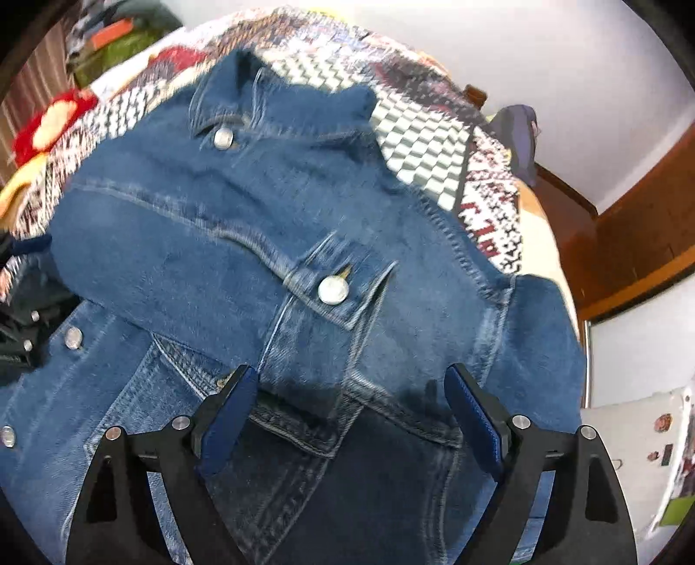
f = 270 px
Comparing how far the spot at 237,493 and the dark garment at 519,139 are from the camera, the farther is the dark garment at 519,139.
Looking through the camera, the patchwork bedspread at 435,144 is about 260 millimeters away.
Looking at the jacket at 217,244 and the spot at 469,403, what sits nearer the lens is the spot at 469,403.
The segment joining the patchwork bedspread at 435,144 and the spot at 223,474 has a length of 346 millimeters.
